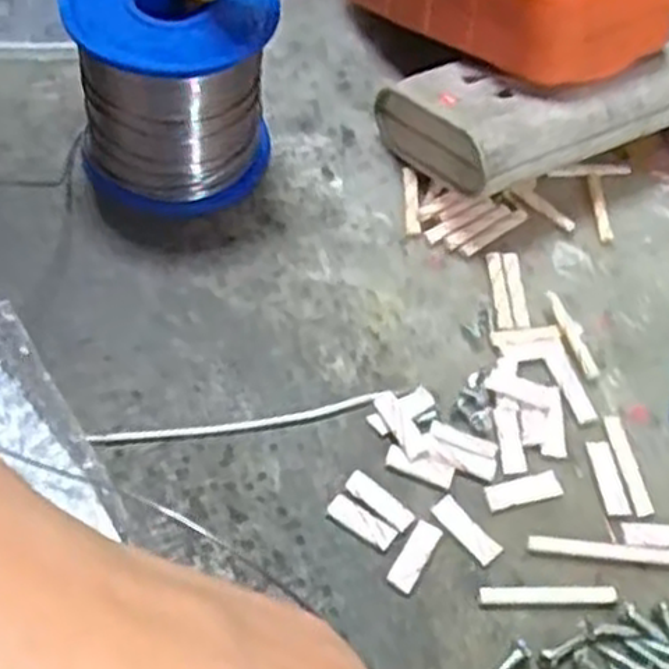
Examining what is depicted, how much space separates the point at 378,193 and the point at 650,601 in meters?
0.16

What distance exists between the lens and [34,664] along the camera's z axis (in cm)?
13.3

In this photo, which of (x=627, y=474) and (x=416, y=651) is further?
(x=627, y=474)

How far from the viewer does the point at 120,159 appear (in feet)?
1.05

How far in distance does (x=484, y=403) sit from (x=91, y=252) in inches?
5.33

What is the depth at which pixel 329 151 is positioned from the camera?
34.9 cm

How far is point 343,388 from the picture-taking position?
11.50 inches

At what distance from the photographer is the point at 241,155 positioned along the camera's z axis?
0.33 m

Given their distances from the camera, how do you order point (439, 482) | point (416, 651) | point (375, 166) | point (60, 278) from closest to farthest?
point (416, 651), point (439, 482), point (60, 278), point (375, 166)

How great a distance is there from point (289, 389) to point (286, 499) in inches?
1.37

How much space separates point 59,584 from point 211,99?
183 mm

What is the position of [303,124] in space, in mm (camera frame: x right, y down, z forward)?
(-12, -77, 354)

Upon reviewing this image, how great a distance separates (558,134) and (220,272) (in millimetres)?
118

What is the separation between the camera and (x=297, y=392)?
28.8 cm

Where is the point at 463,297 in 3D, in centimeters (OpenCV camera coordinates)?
(4.2, -1.2, 31.7)

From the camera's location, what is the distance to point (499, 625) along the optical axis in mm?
255

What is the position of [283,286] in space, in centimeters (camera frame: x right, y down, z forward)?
(-1.6, -1.6, 31.2)

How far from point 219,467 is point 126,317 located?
5.9cm

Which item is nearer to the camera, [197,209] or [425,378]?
[425,378]

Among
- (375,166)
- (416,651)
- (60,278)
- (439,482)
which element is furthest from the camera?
(375,166)

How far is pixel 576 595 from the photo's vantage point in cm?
26.0

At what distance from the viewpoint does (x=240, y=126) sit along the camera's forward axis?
0.32 m
